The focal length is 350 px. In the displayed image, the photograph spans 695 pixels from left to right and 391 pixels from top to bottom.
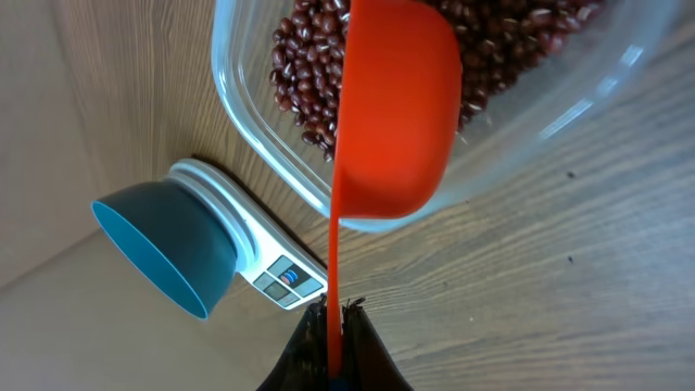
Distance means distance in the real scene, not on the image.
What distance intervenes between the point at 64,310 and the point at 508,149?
115.3cm

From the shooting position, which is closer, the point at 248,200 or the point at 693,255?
the point at 693,255

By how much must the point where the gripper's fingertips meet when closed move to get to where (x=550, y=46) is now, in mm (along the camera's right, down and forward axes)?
(69, -84, 22)

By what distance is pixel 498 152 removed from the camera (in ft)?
0.360

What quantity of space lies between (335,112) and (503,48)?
0.259 ft

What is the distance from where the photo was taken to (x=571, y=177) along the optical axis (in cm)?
17.4

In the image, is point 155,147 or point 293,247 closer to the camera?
point 293,247

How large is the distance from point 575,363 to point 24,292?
1.152 metres

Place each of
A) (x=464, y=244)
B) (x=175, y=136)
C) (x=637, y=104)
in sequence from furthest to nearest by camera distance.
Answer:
(x=175, y=136)
(x=464, y=244)
(x=637, y=104)

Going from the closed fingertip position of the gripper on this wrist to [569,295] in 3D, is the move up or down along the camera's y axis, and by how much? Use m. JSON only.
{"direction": "down", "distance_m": 0.028}

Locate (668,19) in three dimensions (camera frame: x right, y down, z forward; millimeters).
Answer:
(114, -61, 123)

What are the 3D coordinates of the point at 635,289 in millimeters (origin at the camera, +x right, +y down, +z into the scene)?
(157, 52, 188)

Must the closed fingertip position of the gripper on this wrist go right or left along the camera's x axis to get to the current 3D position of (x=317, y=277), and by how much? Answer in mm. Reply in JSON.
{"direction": "left", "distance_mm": 27}

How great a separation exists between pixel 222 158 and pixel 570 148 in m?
0.308

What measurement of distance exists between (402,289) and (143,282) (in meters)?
0.970

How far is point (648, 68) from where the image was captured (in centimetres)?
13.3

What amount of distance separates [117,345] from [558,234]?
1112mm

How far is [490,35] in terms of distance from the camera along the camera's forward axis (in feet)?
0.439

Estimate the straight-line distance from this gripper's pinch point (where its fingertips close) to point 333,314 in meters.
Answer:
0.024

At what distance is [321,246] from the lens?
35.5 centimetres

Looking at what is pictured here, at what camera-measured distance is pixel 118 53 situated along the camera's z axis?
1.192ft

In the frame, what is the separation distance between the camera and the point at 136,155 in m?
0.511

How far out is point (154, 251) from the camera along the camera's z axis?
440 millimetres

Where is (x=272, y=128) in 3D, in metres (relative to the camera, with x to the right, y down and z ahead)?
(-0.037, -0.033, 0.178)

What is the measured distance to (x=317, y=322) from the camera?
0.080 metres

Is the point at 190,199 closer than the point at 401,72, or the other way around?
the point at 401,72

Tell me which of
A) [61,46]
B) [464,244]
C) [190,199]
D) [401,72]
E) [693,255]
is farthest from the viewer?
[61,46]
